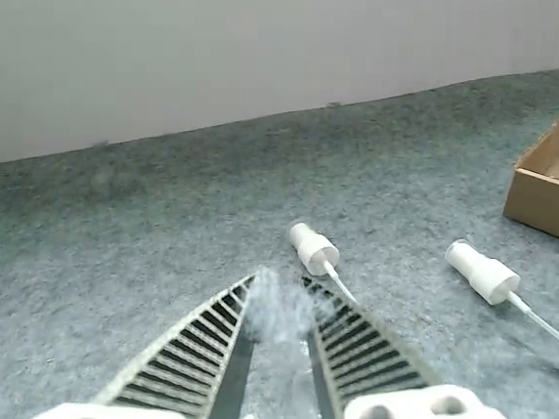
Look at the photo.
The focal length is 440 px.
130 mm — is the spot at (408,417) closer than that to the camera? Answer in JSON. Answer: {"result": true}
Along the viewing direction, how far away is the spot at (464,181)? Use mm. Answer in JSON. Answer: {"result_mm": 363}
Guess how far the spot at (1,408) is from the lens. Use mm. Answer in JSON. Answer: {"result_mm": 227}
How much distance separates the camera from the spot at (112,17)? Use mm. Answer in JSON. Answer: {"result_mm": 390}
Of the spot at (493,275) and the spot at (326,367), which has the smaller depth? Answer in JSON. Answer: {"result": "spot at (326,367)"}
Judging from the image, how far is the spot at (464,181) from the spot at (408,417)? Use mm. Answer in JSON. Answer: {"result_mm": 323}
